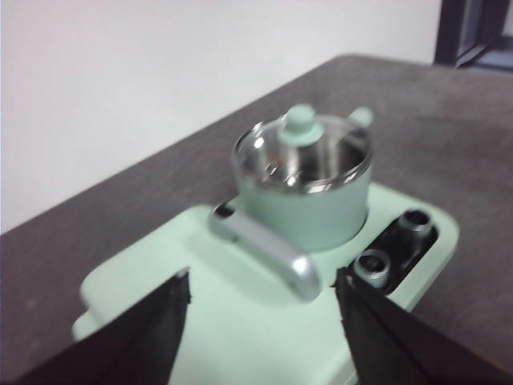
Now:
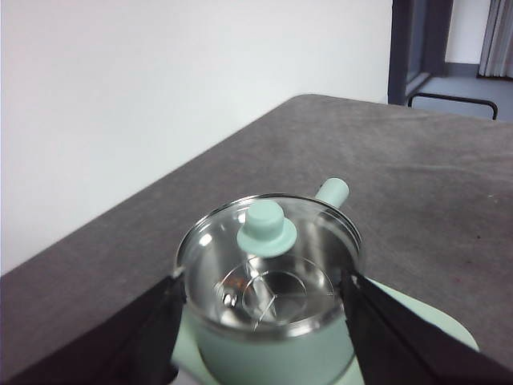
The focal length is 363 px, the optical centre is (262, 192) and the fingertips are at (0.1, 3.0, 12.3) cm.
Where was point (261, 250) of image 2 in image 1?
[295, 140]
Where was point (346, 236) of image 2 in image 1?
[361, 142]
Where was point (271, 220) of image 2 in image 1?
[305, 118]
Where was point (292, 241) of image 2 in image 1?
[318, 136]
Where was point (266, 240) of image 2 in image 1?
[300, 133]
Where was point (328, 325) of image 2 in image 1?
[337, 189]
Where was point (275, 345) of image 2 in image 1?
[299, 198]
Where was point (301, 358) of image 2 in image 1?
[317, 213]
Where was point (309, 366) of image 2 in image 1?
[322, 222]
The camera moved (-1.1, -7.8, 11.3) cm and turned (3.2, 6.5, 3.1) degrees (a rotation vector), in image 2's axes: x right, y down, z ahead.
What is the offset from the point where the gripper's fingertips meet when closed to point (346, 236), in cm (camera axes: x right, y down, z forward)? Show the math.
Match in image 1: (361, 142)
Lens distortion: small
With the camera's turn undone = (361, 142) rotated by (-3.2, -6.5, -3.1) degrees = (315, 159)
Parallax in y = 159 − 236 = -77 px
Pixels from centre = 159 − 192 = -33 px
Depth = (focal length × move down − pixels from centre × move ahead) / parallax = (363 × (-7.8) − (-33) × 11.3) / (-77) = (-2831.4 − (-372.9)) / (-77) = -2458.5 / (-77) = 31.9 cm
Right of the camera = (x − centre x) × depth / focal length = (346 − 262) × 31.9 / 363 = 7.4 cm
Down from the camera = (y − centre y) × depth / focal length = (236 − 192) × 31.9 / 363 = 3.9 cm
From the fingertips = (right, down, depth) − fingertips = (7.4, 3.9, 31.9) − (0.1, 3.0, 12.3) = (7.3, 0.9, 19.6) cm
Between the fingers? no
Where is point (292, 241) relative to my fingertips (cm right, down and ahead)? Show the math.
Match in image 1: (318, 136)
Lens distortion: small
With the camera's turn undone = (318, 136) rotated by (-3.2, -6.5, -3.1) degrees = (274, 155)
Parallax in y = 155 − 241 = -86 px
Pixels from centre = 155 − 192 = -37 px
Depth = (focal length × move down − pixels from centre × move ahead) / parallax = (363 × (-7.8) − (-37) × 11.3) / (-86) = (-2831.4 − (-418.1)) / (-86) = -2413.3 / (-86) = 28.1 cm
Right of the camera = (x − centre x) × depth / focal length = (292 − 262) × 28.1 / 363 = 2.3 cm
Down from the camera = (y − centre y) × depth / focal length = (241 − 192) × 28.1 / 363 = 3.8 cm
From the fingertips = (right, down, depth) − fingertips = (2.3, 3.8, 28.1) − (0.1, 3.0, 12.3) = (2.2, 0.8, 15.8) cm
Between the fingers? no
